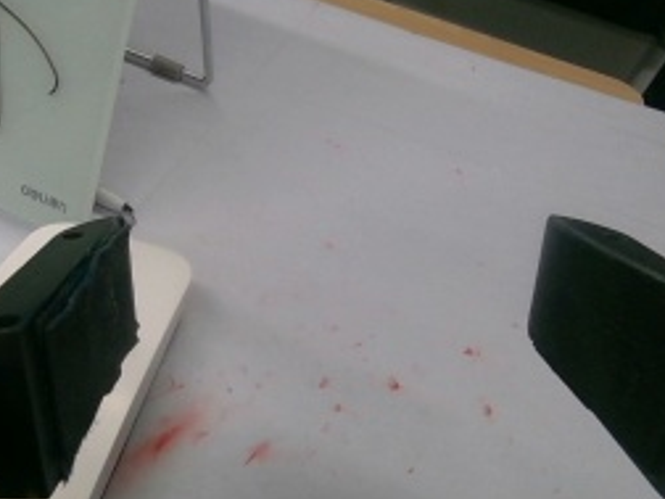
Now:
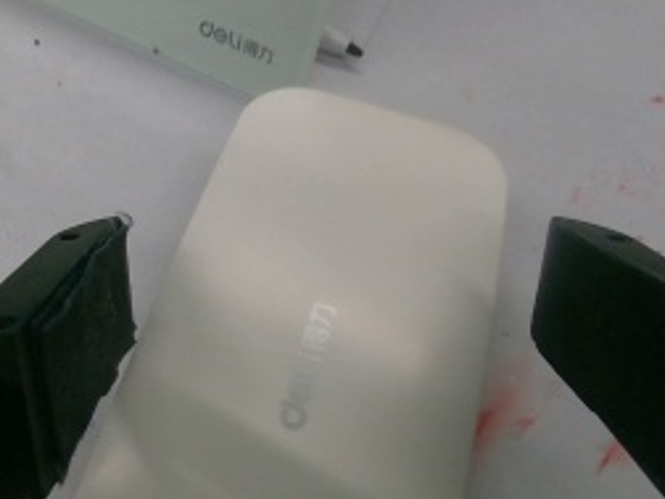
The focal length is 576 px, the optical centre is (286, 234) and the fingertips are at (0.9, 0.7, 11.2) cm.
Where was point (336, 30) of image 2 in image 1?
[117, 195]
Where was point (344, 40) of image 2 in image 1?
[121, 201]
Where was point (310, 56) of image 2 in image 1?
[89, 207]
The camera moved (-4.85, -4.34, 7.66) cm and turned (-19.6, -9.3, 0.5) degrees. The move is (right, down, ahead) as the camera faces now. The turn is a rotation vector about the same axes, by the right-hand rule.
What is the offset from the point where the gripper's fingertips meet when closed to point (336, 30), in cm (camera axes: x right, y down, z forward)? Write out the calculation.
Match in image 1: (117, 195)
Lens distortion: small
With the camera's turn undone = (117, 195) rotated by (19.6, 9.3, -0.5) degrees = (204, -10)
Parallax in x = 204 - 336 = -132 px
Pixels from centre = 204 - 286 = -82 px
Depth = (focal length × move right - pixels from centre × move ahead) / parallax = (576 × (-4.85) - (-82) × 7.66) / (-132) = (-2793.6 - (-628.12)) / (-132) = -2165.48 / (-132) = 16.4 cm
Right of the camera = (x - centre x) × depth / focal length = (336 - 286) × 16.4 / 576 = 1.4 cm
Down from the camera = (y - centre y) × depth / focal length = (30 - 234) × 16.4 / 576 = -5.8 cm
From the fingertips = (right, down, depth) - fingertips = (1.4, -5.8, 16.4) - (0.9, 0.7, 11.2) = (0.5, -6.5, 5.2) cm
Is that point where the fingertips would close? no
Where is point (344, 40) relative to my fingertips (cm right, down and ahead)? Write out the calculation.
Match in image 1: (121, 201)
Lens distortion: small
With the camera's turn undone = (121, 201) rotated by (19.6, 9.3, -0.5) degrees = (209, -3)
Parallax in x = 209 - 344 = -135 px
Pixels from centre = 209 - 286 = -77 px
Depth = (focal length × move right - pixels from centre × move ahead) / parallax = (576 × (-4.85) - (-77) × 7.66) / (-135) = (-2793.6 - (-589.82)) / (-135) = -2203.78 / (-135) = 16.3 cm
Right of the camera = (x - centre x) × depth / focal length = (344 - 286) × 16.3 / 576 = 1.6 cm
Down from the camera = (y - centre y) × depth / focal length = (40 - 234) × 16.3 / 576 = -5.5 cm
From the fingertips = (right, down, depth) - fingertips = (1.6, -5.5, 16.3) - (0.9, 0.7, 11.2) = (0.7, -6.2, 5.1) cm
Is that point where the fingertips would close? no
